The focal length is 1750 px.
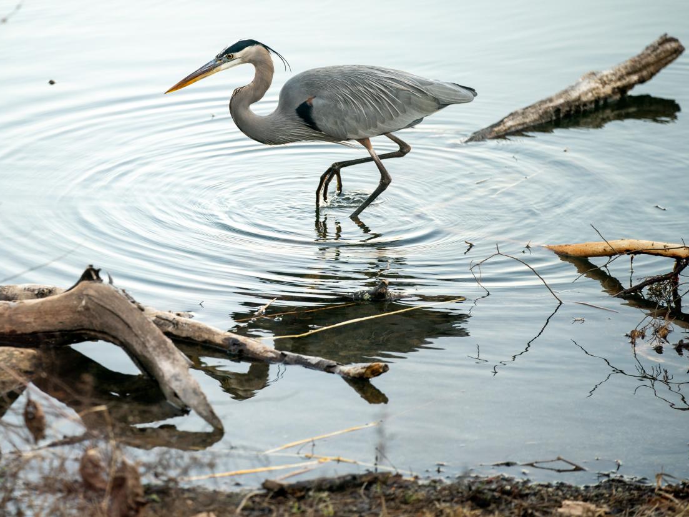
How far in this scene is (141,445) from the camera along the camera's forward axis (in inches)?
344

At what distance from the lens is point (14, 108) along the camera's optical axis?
70.1 ft

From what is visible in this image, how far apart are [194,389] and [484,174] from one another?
9227 mm

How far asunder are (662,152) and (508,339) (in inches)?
294

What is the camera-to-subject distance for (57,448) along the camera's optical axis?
829 cm

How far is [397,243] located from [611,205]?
228 centimetres

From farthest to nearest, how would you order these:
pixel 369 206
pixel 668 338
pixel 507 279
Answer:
pixel 369 206 → pixel 507 279 → pixel 668 338

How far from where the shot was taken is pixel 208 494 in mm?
7817

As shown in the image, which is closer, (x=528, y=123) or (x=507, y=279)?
(x=507, y=279)

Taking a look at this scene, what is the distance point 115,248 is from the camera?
1411 cm

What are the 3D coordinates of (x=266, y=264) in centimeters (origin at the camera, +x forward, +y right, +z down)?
(1377, -62, 5)

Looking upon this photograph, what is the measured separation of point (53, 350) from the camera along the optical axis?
10.7 meters

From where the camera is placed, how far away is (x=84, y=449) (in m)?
7.61

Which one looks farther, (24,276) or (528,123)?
(528,123)

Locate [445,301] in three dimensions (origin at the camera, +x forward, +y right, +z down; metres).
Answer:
(12.50, 0.72, 0.31)

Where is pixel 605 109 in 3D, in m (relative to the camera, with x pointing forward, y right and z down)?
(21.63, 3.23, -1.84)

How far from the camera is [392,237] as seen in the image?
14948 mm

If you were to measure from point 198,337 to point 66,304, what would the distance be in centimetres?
117

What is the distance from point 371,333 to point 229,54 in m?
5.25

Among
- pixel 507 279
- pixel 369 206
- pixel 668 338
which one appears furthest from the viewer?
pixel 369 206

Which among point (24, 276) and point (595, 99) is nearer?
point (24, 276)

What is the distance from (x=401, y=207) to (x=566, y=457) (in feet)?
26.0

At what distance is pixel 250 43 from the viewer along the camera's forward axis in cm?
1601
